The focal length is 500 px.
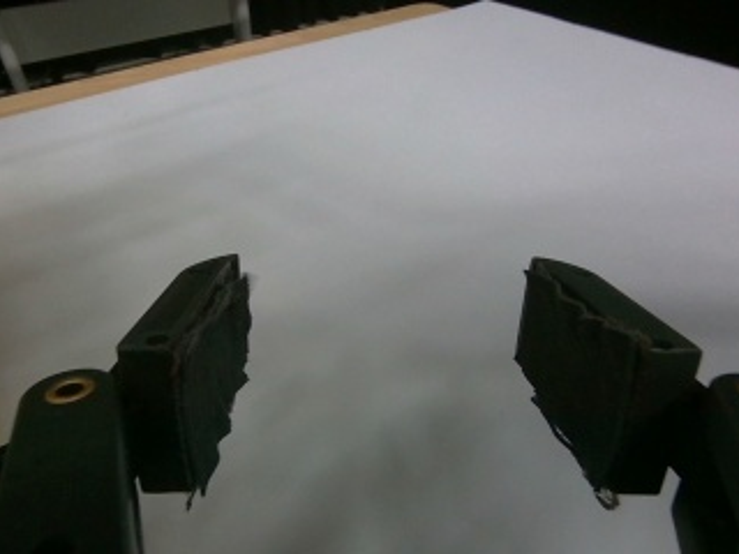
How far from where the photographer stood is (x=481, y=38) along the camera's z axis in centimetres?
53.7

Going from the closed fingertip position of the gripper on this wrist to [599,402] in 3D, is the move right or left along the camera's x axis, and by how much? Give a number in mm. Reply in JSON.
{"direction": "right", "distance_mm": 34}

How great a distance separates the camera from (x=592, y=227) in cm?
29.3

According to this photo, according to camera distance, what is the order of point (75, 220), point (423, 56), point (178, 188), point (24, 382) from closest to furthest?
point (24, 382) < point (75, 220) < point (178, 188) < point (423, 56)

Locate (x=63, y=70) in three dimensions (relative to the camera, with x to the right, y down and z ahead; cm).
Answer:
(-96.0, -64.9, 150.4)

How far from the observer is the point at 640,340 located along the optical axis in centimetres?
7.3

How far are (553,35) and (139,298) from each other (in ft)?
1.686

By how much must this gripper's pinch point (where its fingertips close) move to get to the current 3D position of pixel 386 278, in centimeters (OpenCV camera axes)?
(0.6, -0.7, 13.9)

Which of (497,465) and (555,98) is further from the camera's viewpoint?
(555,98)

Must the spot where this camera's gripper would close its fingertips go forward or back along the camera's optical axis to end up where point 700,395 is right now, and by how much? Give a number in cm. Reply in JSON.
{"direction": "back", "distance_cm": 4.2}

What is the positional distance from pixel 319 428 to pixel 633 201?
0.794 feet

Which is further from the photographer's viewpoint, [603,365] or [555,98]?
[555,98]

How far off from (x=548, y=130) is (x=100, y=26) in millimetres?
1615

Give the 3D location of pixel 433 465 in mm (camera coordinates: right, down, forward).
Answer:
(22, 67, 181)

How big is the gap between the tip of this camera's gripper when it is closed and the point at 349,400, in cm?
9.5

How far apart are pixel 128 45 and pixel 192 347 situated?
6.017ft

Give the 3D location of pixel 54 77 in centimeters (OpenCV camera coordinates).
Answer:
(-98.6, -62.5, 149.7)

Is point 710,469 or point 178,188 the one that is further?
point 178,188

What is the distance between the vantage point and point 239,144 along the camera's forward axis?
348mm

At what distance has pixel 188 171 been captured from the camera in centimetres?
31.9

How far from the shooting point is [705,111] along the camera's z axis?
41.7cm

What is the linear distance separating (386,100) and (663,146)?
206 mm

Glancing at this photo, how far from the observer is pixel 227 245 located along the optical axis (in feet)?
0.874

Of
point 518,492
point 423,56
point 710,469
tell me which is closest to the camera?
point 710,469

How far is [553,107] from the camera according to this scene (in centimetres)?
41.2

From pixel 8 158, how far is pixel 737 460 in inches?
15.89

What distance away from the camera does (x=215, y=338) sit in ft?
0.266
